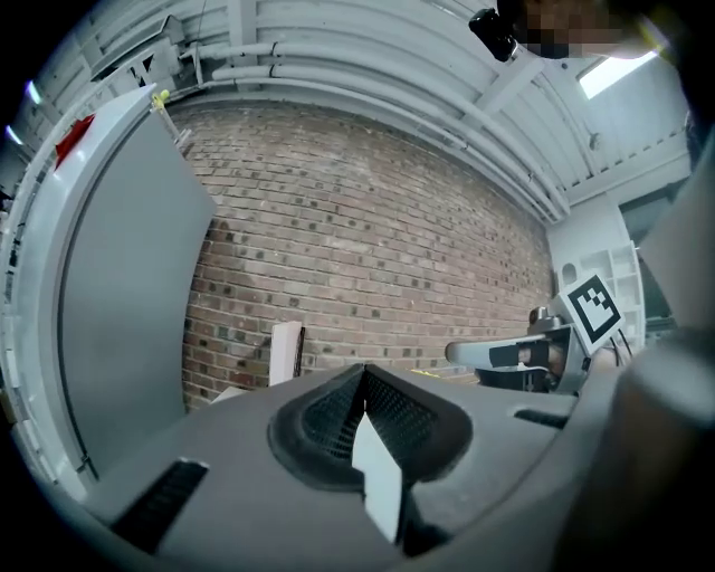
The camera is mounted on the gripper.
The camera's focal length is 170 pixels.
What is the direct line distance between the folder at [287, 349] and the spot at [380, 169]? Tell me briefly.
About 1.027 meters, straight-line.

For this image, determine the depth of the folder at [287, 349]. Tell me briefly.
I'd say 0.465 meters.

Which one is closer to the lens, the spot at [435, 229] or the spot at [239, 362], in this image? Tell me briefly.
The spot at [239, 362], it seems.

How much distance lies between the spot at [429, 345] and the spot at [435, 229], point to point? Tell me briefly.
About 0.658 meters apart.

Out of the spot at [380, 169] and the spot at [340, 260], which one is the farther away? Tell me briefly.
It's the spot at [380, 169].

